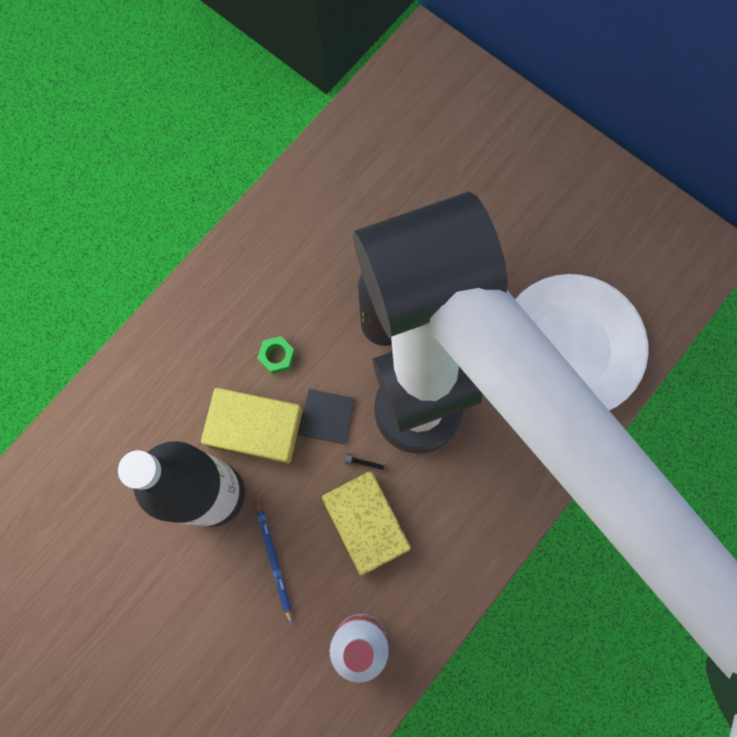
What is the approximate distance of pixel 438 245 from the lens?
20.28 inches

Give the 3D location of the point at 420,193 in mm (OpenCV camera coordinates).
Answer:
(67, -225, 1009)

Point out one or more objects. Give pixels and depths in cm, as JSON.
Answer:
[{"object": "pen", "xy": [273, 559], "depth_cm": 90.0}]

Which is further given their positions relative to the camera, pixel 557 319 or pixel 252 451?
pixel 557 319

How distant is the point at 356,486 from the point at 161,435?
0.246m

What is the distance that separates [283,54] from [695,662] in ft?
5.127

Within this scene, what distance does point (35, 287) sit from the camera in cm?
172.3

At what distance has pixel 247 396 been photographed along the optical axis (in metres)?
0.912

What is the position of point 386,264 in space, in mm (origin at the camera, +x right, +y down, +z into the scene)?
(12, -68, 513)

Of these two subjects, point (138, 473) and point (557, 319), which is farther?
point (557, 319)

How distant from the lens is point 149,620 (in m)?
0.895

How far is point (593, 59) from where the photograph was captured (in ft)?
3.078

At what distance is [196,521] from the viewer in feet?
2.583

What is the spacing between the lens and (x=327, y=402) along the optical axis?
0.943m

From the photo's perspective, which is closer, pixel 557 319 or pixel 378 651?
pixel 378 651

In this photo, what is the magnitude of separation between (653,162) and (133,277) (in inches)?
44.69

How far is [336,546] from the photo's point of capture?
2.991ft

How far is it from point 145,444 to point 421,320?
1.704 feet
